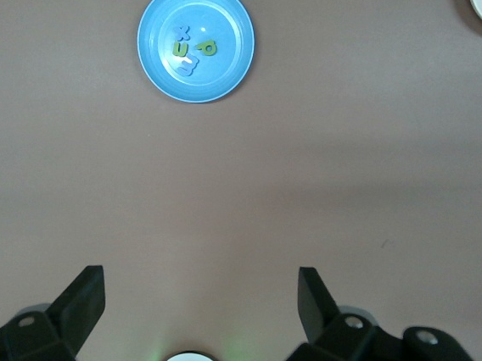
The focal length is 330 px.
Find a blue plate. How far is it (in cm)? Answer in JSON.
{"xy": [232, 69], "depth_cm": 57.6}
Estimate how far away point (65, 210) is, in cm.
64.2
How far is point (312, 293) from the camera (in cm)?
12.5
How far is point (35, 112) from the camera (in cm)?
60.7
